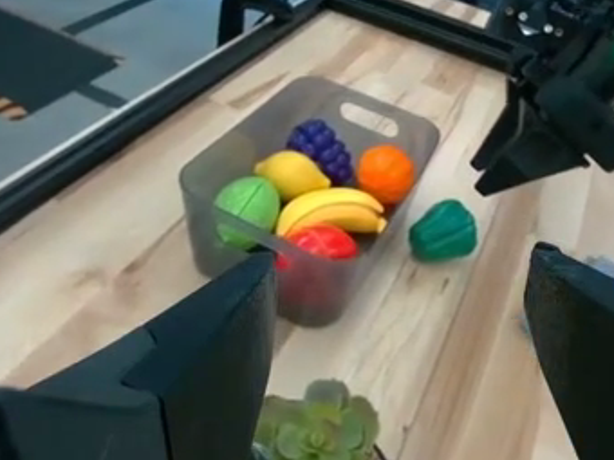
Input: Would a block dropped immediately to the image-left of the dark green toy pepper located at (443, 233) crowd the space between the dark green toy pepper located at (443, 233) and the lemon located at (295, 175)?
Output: Yes.
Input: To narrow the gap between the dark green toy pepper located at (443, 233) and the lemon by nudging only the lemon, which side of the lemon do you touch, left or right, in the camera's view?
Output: Left.
